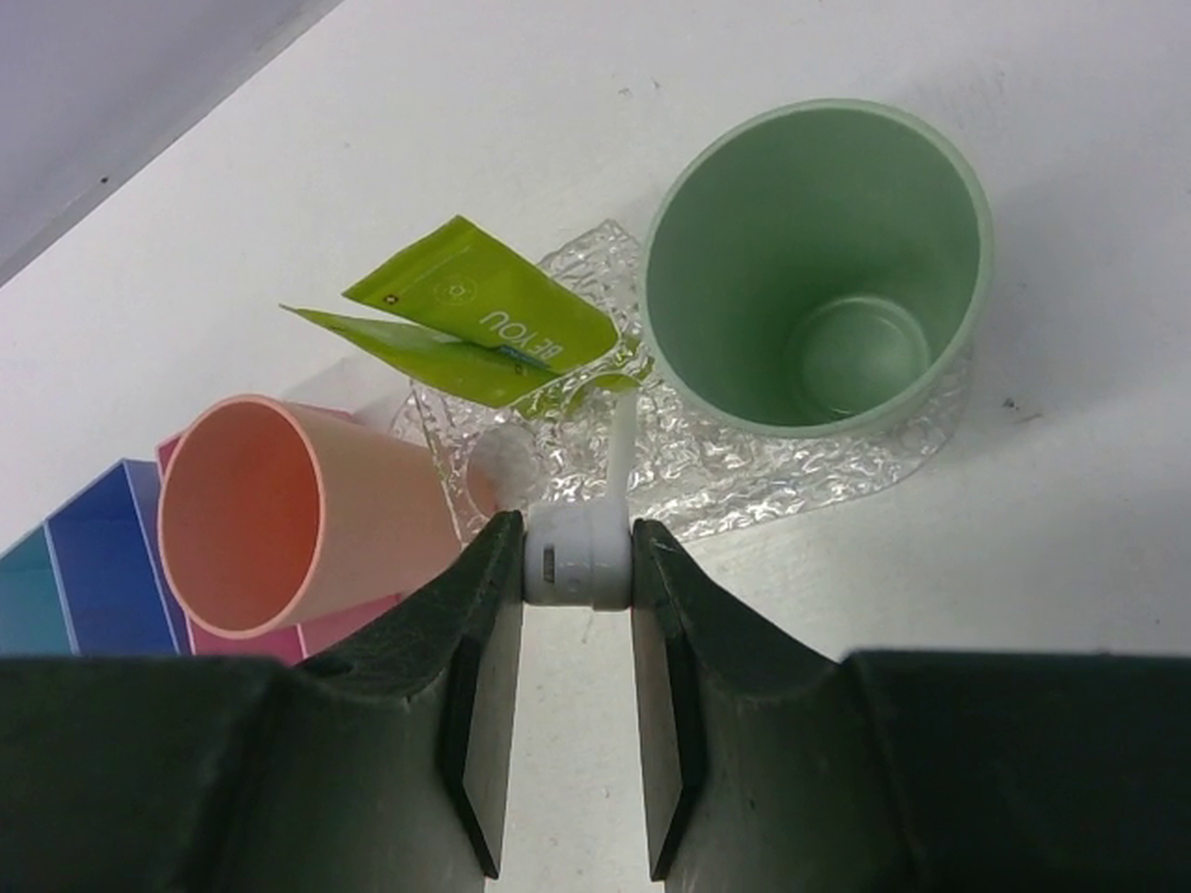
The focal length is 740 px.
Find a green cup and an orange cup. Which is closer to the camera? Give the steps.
Green cup: at (816, 270), depth: about 27.4 cm
Orange cup: at (300, 516), depth: about 32.9 cm
Comparison: 27.4 < 32.9
Answer: green cup
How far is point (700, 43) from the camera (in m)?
0.343
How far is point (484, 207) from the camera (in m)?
0.389
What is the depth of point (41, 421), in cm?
54.7
